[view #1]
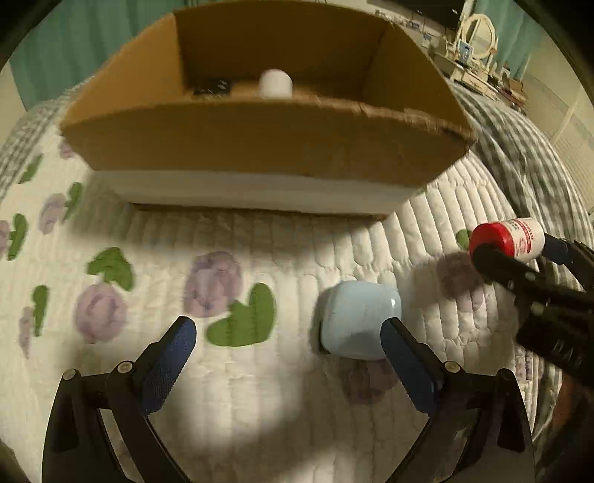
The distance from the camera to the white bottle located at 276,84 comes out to 16.3 centimeters.
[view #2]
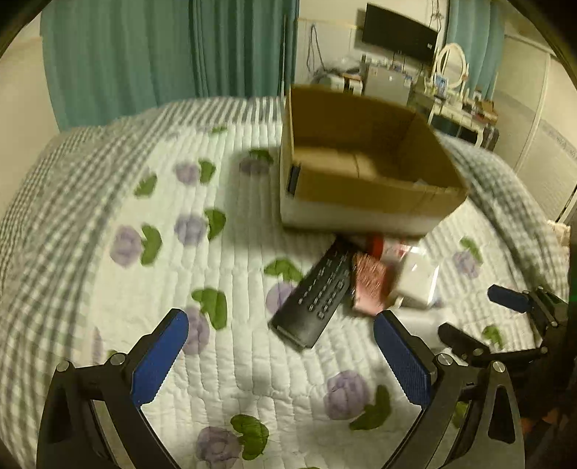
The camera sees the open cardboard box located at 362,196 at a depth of 20.0 centimeters.
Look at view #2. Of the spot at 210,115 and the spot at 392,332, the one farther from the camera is the spot at 210,115.
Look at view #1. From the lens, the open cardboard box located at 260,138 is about 8.0 centimeters away.
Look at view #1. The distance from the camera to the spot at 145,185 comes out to 11.1 centimeters.
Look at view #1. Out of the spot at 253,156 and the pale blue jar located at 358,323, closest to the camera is the spot at 253,156.
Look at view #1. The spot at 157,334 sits 11.8 centimeters from the camera.
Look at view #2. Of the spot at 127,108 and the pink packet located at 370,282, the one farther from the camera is the spot at 127,108.
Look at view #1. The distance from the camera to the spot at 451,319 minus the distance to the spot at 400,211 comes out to -3.6 centimeters.
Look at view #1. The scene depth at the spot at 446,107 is 8.6 centimeters.
